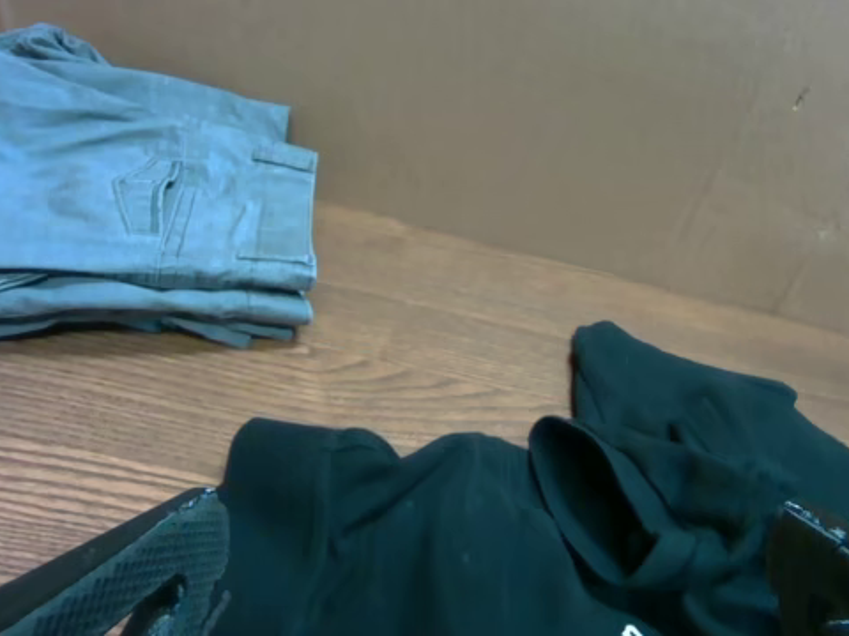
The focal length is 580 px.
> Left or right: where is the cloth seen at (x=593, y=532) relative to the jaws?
right
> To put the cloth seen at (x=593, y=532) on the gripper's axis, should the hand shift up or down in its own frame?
down
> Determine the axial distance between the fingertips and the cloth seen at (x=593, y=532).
12.7 centimeters
